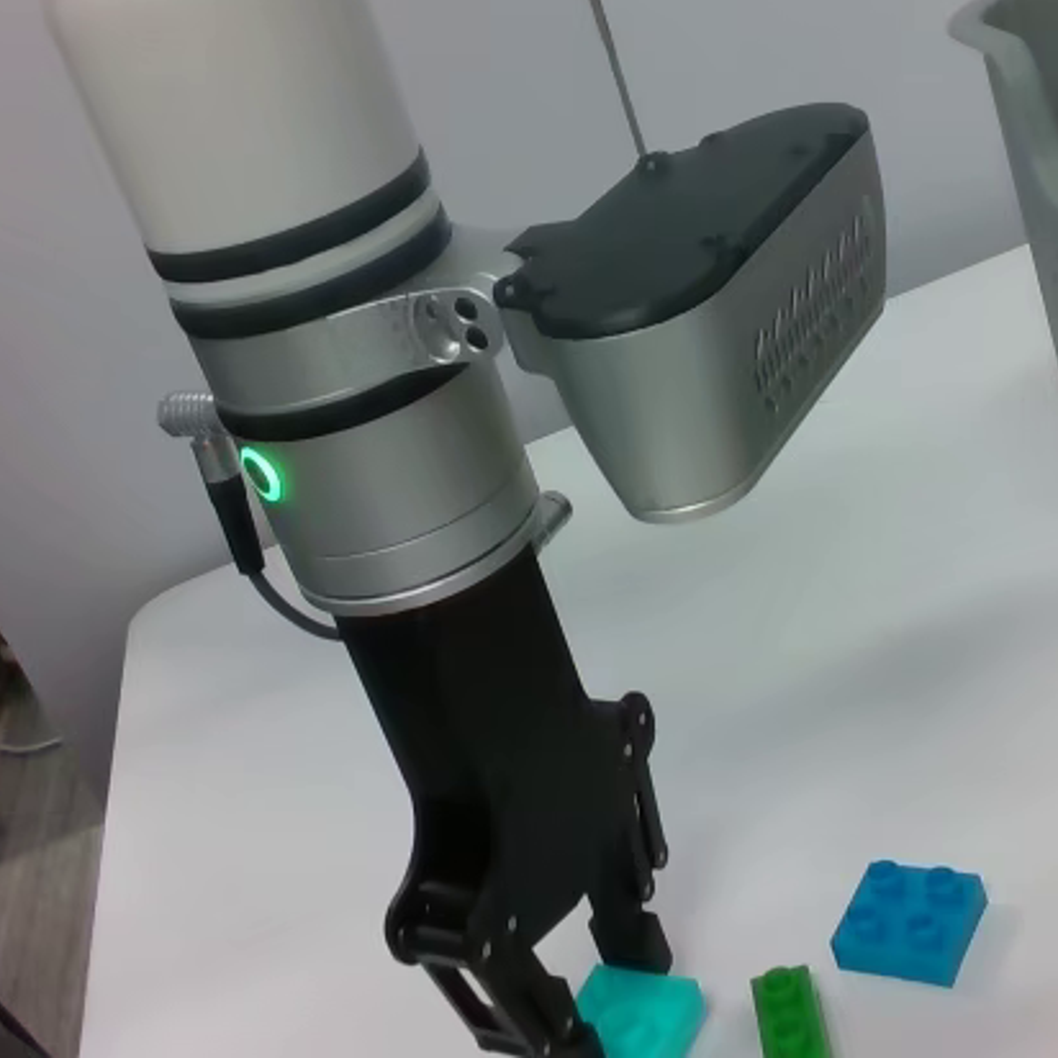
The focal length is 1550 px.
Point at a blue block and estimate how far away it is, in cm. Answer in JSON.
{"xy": [907, 928], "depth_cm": 40.0}
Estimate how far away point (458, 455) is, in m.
0.325
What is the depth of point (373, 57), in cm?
30.4
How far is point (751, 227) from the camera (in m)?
0.303
